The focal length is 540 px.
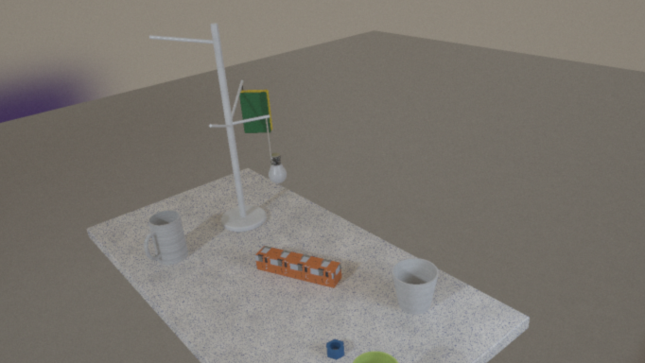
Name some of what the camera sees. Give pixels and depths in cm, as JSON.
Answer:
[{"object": "sponge", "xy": [255, 108], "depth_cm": 145.2}, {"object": "bulb", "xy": [276, 169], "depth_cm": 136.9}, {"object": "box", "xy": [299, 266], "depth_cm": 118.7}]

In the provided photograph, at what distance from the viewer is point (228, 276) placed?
123.5 centimetres

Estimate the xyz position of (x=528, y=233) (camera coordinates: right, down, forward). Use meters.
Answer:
(0.968, 0.249, 2.564)

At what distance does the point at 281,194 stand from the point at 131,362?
0.936 metres

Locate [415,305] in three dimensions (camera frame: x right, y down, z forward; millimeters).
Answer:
(182, 244, 1063)

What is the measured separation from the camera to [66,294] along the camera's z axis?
2.376 metres

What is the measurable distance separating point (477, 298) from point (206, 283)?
585 mm

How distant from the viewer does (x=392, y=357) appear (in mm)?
833

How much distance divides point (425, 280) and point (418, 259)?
46 mm

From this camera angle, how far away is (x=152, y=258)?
49.68 inches

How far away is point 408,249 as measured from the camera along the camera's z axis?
2.517 meters

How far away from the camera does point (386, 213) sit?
2826mm

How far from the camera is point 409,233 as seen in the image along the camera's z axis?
2632mm

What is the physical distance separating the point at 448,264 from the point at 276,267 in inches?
53.24

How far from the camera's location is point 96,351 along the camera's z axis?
2043 millimetres
